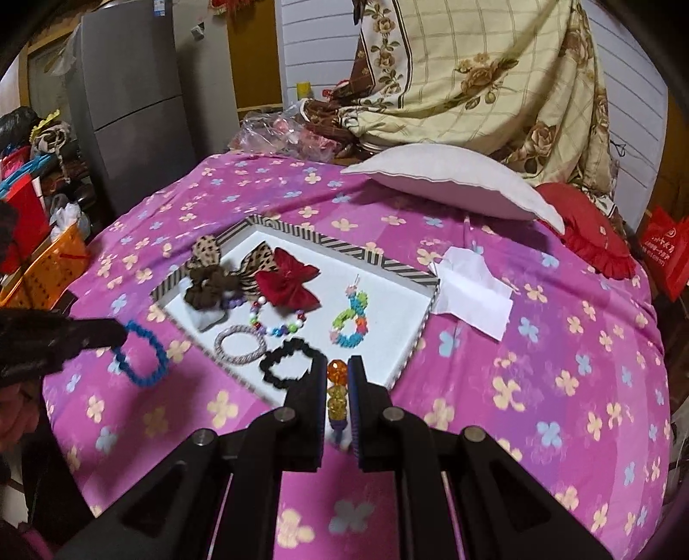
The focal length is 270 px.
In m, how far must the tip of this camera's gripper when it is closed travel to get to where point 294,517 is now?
0.167

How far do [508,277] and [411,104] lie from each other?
0.700 m

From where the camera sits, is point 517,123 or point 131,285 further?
point 517,123

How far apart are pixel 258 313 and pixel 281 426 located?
0.870 feet

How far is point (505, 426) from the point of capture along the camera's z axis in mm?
209

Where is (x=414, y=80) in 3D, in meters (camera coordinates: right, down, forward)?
(0.285, -0.744, 0.658)

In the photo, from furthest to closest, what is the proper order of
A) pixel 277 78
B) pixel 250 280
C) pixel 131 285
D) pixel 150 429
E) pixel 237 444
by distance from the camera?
1. pixel 277 78
2. pixel 131 285
3. pixel 250 280
4. pixel 150 429
5. pixel 237 444

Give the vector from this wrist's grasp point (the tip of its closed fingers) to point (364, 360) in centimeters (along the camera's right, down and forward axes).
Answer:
(3.3, 3.4, 14.8)

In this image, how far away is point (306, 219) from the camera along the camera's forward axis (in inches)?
18.92

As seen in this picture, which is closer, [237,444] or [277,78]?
[237,444]

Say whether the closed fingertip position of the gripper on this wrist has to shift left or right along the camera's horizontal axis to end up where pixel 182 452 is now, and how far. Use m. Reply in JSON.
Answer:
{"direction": "left", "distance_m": 0.044}

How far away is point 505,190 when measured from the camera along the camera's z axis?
354mm

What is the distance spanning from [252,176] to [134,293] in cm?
45.2

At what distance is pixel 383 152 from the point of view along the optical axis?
18.39 inches

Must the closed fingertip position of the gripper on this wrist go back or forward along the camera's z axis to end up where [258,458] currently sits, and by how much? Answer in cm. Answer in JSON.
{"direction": "back", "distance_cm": 7.0}

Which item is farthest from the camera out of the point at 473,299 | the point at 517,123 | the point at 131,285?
the point at 517,123

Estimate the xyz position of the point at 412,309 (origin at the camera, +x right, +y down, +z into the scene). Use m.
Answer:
(0.101, 0.018, 0.320)

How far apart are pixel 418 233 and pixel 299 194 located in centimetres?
27.8

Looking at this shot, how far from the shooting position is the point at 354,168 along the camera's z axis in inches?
17.45

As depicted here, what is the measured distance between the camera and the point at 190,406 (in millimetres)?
241

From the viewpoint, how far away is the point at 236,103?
3.759ft

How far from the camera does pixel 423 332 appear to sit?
299 mm

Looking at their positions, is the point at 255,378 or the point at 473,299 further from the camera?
the point at 473,299

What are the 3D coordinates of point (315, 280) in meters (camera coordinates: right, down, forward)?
(-0.024, -0.019, 0.362)

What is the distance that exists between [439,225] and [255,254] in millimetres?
334

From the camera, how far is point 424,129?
673 mm

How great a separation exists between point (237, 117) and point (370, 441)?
1.686m
